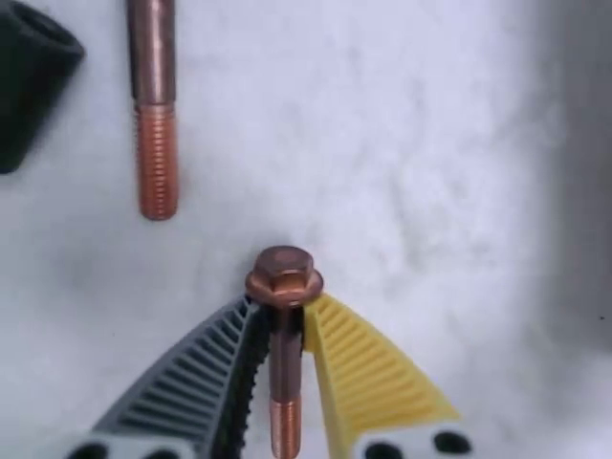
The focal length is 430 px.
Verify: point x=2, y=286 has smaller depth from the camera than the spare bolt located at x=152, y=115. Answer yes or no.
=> no
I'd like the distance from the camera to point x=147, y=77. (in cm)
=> Estimated at 10.9 cm.
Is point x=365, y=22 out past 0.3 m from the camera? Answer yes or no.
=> no
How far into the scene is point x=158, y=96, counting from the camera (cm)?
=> The depth is 11.2 cm.
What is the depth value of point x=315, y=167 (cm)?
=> 12.5 cm.
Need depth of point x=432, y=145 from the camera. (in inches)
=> Point x=432, y=145 sits about 4.8 in away.
